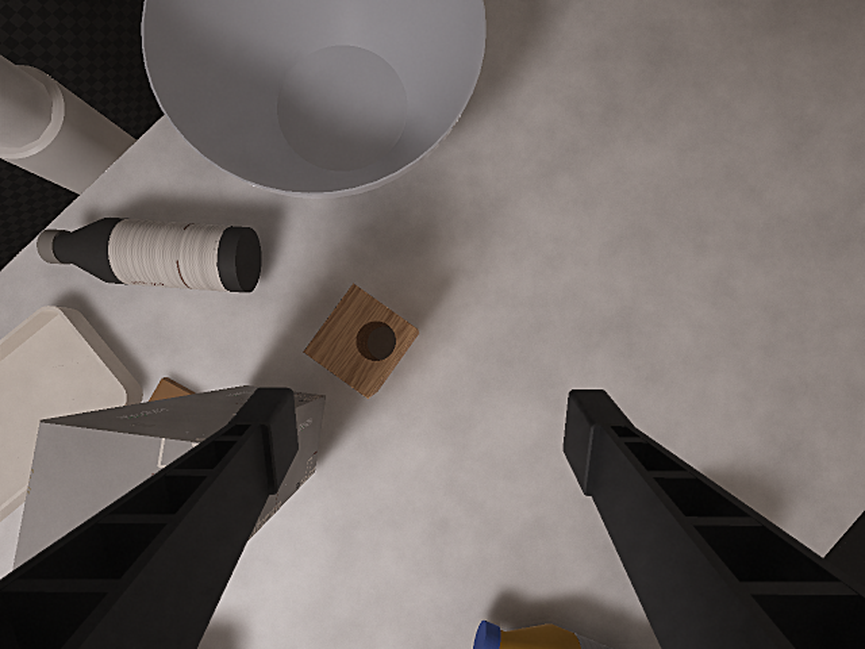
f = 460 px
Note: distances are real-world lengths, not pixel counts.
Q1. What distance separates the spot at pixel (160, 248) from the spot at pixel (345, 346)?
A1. 17.5 centimeters

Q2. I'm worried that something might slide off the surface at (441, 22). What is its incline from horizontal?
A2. 60 deg

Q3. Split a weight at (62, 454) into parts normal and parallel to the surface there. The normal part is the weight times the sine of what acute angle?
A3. 90 deg

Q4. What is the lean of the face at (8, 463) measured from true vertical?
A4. 90 deg

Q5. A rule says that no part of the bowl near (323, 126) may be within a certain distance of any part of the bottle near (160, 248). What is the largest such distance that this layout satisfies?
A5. 4.7 centimeters

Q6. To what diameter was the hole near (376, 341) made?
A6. 3.2 centimeters

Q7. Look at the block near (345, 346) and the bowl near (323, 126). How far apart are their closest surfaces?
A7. 6.6 centimeters

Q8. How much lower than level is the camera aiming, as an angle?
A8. 86 deg

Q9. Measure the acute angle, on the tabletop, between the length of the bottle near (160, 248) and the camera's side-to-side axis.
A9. 4 deg

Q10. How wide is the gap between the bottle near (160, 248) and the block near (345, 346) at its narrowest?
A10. 8.0 centimeters

